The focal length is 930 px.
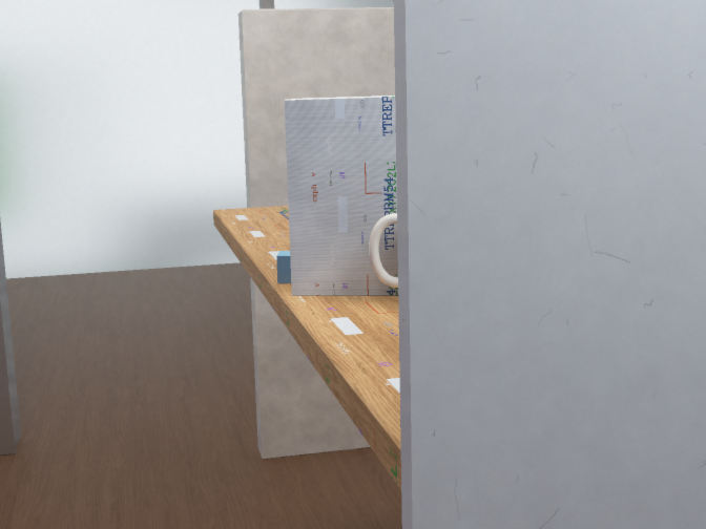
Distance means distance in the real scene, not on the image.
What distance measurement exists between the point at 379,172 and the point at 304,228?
0.097m

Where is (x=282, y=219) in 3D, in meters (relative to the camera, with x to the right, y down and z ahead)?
(-0.118, -0.074, 1.544)

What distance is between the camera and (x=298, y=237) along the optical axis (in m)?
0.960

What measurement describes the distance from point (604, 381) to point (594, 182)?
112 mm

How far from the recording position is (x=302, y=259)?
3.164ft

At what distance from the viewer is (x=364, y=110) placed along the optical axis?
0.929m

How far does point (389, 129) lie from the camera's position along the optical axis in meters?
0.930

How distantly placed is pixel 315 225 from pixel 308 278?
0.057 m

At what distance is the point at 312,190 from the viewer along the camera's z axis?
0.949 metres

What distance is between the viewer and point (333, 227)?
3.131ft

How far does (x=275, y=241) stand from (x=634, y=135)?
0.862 meters

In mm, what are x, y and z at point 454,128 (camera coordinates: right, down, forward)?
(52, -69, 476)

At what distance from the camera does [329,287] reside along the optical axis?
967mm

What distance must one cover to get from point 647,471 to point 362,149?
19.18 inches

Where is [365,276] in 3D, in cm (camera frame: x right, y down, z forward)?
(1.2, 1.2, 96.1)

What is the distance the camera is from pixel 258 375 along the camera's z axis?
2545 mm

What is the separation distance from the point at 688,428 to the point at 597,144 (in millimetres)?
176

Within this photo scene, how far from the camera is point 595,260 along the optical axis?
0.508 m
